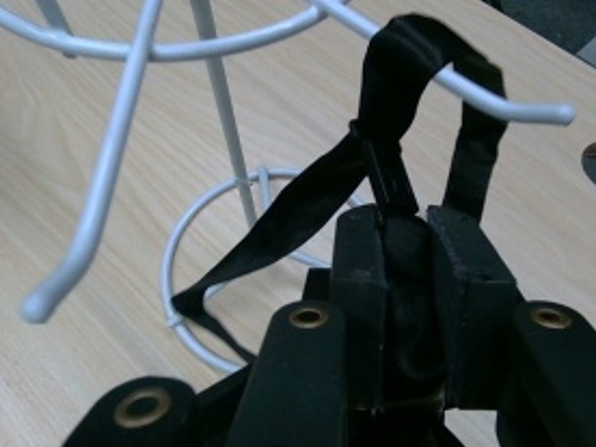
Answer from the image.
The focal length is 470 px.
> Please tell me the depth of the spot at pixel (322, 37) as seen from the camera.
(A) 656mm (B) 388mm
B
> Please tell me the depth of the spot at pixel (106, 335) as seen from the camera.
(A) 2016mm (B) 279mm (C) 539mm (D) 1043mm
B
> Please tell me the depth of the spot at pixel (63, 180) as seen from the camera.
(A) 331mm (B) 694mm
A
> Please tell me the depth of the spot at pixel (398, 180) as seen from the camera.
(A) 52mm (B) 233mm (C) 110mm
C
